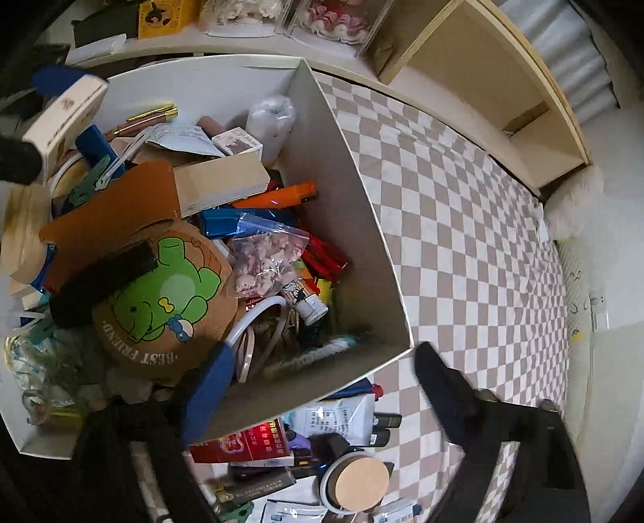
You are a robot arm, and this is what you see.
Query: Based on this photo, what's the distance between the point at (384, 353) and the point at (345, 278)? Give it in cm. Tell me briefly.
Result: Around 7 centimeters, point to point.
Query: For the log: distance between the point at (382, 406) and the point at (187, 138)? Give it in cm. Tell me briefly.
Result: My estimate is 34 centimeters.
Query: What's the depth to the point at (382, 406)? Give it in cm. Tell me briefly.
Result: Maybe 26 centimeters.
